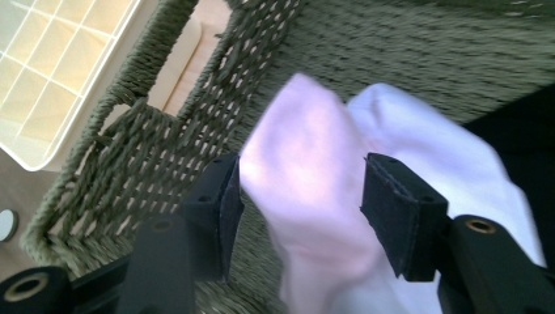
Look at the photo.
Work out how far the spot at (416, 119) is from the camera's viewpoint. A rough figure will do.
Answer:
Roughly 17 centimetres.
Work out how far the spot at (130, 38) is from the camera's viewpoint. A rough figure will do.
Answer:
Roughly 22 centimetres.
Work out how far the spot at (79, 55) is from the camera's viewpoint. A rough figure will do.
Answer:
Roughly 30 centimetres.
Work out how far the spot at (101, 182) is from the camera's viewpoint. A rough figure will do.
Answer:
Roughly 15 centimetres.
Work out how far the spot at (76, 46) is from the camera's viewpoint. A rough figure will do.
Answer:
Roughly 29 centimetres.
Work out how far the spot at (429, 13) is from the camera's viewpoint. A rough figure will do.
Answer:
Roughly 21 centimetres.
